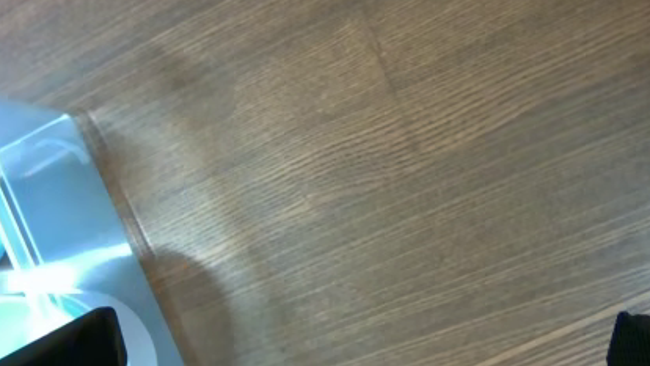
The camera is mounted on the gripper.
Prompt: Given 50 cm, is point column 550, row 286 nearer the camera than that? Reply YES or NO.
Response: YES

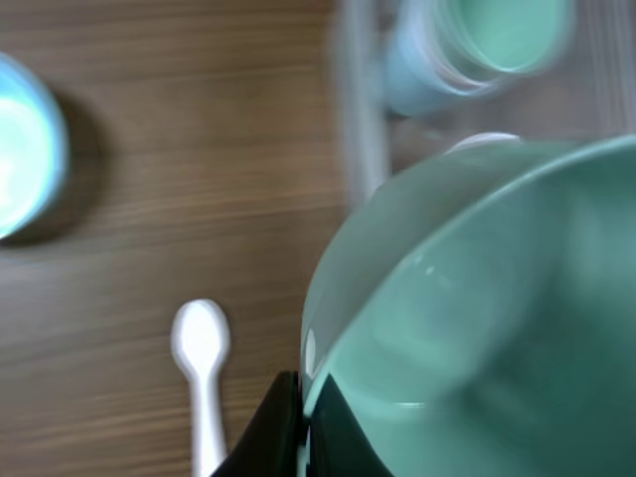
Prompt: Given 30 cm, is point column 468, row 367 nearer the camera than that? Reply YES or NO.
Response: YES

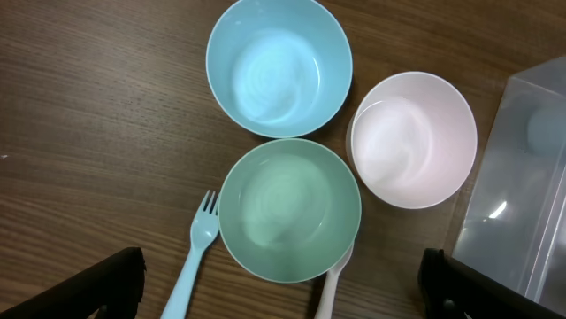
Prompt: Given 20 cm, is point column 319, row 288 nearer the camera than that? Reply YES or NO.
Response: NO

